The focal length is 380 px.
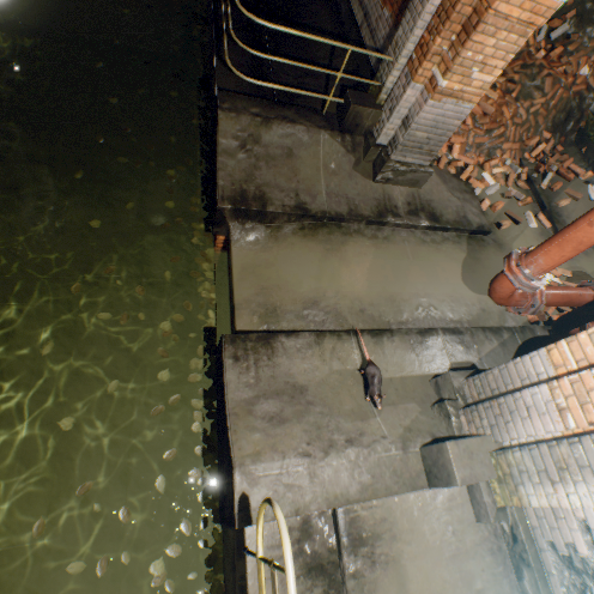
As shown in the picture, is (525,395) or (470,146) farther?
(470,146)

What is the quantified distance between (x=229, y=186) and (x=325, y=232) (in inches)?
54.6

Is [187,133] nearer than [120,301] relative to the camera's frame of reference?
No

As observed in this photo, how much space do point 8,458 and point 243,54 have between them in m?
8.13

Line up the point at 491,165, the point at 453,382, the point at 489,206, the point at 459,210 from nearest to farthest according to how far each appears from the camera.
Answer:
the point at 453,382 < the point at 459,210 < the point at 489,206 < the point at 491,165

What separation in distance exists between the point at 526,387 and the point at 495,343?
1.85 metres

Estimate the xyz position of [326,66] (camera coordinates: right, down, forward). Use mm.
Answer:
(503, -3843, 6114)

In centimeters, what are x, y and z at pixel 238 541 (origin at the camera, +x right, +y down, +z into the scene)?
(-45, 194, 322)

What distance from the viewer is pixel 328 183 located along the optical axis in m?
5.34

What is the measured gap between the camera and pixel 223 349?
3.93 meters

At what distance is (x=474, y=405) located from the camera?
3.64 meters

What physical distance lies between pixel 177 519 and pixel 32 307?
17.4 ft

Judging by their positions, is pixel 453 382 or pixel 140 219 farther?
pixel 140 219

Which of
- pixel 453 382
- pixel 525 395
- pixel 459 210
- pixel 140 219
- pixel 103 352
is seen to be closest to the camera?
pixel 525 395

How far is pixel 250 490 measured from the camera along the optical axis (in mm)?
3149

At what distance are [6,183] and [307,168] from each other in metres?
8.50

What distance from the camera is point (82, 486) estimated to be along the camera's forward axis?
162 inches

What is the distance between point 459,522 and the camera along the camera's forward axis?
3.43 m

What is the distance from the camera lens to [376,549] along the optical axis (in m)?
3.36

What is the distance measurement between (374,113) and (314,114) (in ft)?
2.86

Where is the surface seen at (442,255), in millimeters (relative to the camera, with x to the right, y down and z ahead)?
(2213, -640, 5622)

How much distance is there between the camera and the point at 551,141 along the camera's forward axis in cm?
738

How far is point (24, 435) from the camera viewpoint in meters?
7.57
